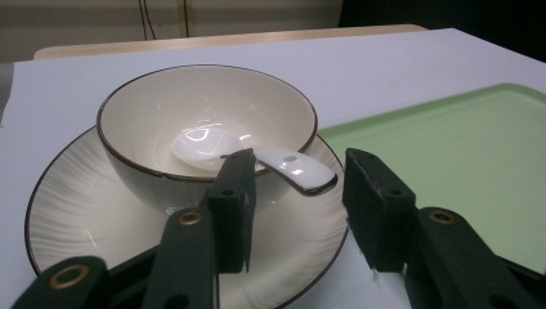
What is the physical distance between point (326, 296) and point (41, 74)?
35.6 centimetres

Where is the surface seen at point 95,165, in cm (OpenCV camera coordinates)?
(-11.7, 0.7, 18.3)

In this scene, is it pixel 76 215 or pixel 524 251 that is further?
pixel 524 251

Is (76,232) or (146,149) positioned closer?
(76,232)

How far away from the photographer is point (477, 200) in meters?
0.223

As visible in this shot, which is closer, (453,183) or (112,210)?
(112,210)

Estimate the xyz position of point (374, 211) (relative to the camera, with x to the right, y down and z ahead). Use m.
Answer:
(0.027, 0.015, 0.074)

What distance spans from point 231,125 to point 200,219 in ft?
0.460

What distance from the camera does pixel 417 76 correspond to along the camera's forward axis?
1.319 feet

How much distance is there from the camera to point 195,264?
0.054 meters

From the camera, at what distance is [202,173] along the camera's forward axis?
7.45 inches

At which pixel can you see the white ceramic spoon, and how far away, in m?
(258,155), 0.102 m

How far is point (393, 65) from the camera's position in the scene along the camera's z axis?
1.396 feet

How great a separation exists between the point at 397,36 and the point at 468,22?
0.895 metres

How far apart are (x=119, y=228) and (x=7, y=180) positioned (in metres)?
0.101

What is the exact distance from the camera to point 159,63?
1.128 ft

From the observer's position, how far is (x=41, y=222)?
5.44 inches

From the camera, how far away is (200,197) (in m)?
0.118
